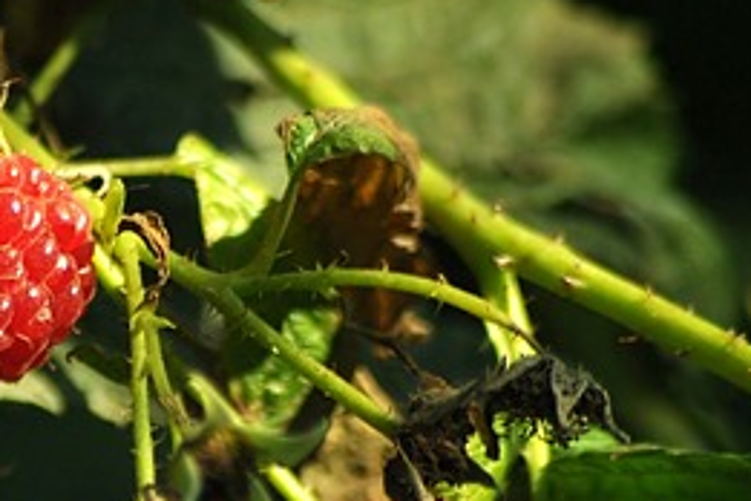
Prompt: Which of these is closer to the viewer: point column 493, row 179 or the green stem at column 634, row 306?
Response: The green stem at column 634, row 306.

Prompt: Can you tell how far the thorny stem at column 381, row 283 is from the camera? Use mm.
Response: 275 mm.

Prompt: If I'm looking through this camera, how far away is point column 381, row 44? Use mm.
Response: 368 mm.

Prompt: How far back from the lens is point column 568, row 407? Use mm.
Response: 266 mm.

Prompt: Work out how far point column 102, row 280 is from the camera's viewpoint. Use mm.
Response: 283 mm.

